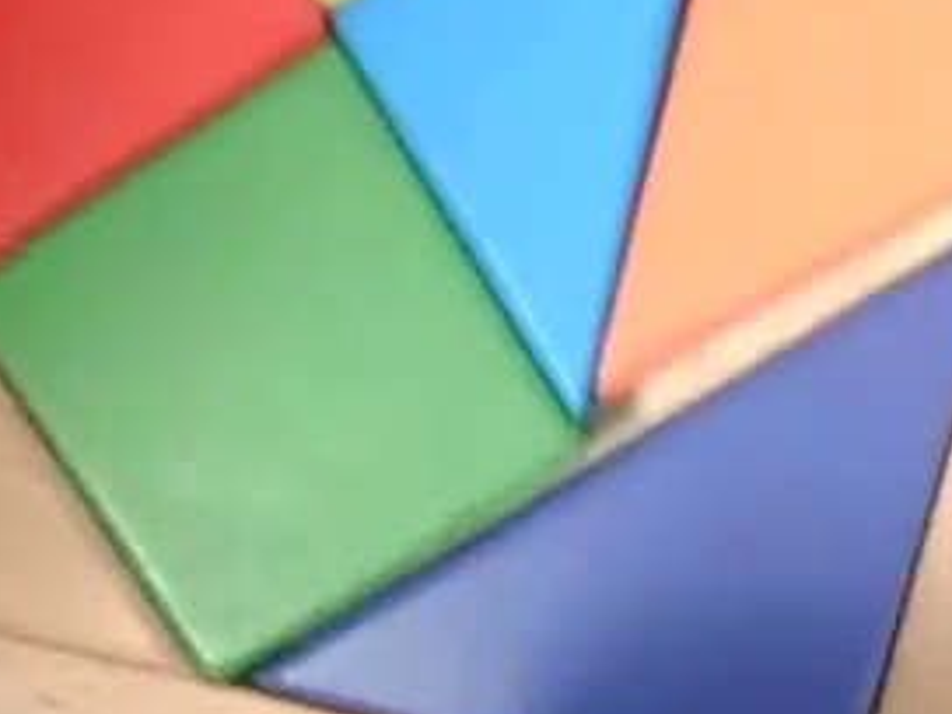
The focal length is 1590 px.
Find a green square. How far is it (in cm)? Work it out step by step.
Position in the image: (267, 362)
Opposite edges: (143, 170), (407, 566)
Apparent size = sqrt((407 - 143)^2 + (566 - 170)^2) = 476 px
Actual size ≈ 3.8 cm
Depth = focal length * actual size / apparent size = 1590 * 3.8 / 476 = 12.7 cm
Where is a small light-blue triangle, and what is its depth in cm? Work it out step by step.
Position in the image: (516, 47)
Opposite edges: (346, 7), (662, 84)
Apparent size = sqrt((662 - 346)^2 + (84 - 7)^2) = 325 px
Actual size ≈ 2.6 cm
Depth = focal length * actual size / apparent size = 1590 * 2.6 / 325 = 12.7 cm
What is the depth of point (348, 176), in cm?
12.7
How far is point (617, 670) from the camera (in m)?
0.13
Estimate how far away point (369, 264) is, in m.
0.13
